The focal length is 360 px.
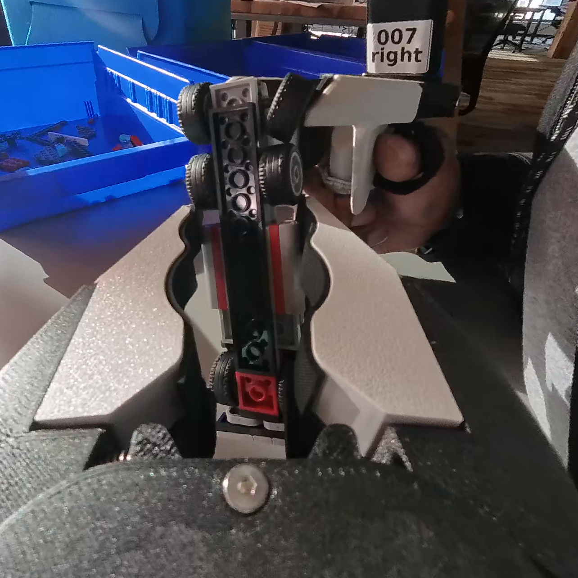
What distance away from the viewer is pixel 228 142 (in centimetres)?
11.2

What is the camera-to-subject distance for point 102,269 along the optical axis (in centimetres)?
26.0

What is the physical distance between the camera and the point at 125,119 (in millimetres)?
436

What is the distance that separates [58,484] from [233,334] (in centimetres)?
7.6

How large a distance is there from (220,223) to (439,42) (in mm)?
196

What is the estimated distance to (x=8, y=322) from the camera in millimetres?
214

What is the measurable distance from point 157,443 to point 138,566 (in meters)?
0.017

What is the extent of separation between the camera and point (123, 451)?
6.7cm

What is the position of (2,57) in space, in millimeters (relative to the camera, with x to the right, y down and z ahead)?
(-363, -291, 379)

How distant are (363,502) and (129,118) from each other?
500 millimetres

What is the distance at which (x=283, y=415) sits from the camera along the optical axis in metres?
0.130

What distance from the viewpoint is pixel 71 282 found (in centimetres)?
24.6

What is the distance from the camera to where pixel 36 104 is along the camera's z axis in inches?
17.06

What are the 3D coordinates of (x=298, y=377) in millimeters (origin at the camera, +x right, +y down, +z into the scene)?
(1, 19, 85)

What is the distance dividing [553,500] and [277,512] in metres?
0.040

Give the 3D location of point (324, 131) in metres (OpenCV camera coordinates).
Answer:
(0.019, -0.093, 0.204)

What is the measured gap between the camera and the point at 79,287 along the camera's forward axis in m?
0.244
